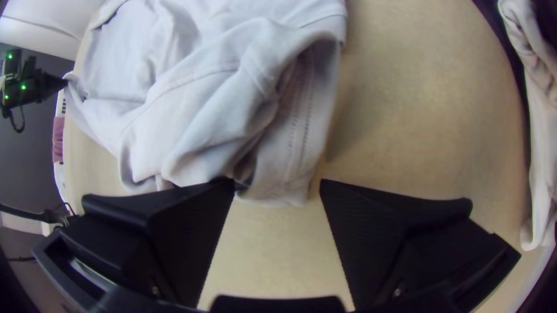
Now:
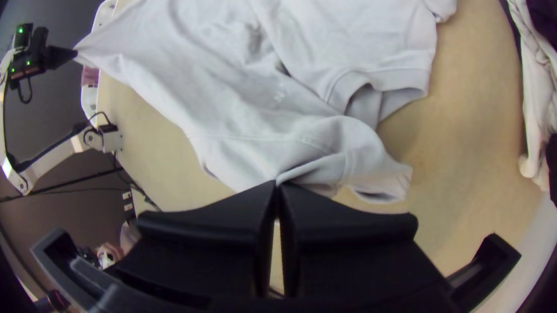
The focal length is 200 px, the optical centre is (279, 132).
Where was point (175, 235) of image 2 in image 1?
on the gripper
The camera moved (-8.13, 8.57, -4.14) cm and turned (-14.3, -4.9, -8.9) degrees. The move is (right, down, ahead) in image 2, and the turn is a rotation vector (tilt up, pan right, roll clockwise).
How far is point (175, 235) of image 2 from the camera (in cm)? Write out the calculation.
In image 1: it moves with the camera, so can't triangulate
Depth: about 3.5 cm
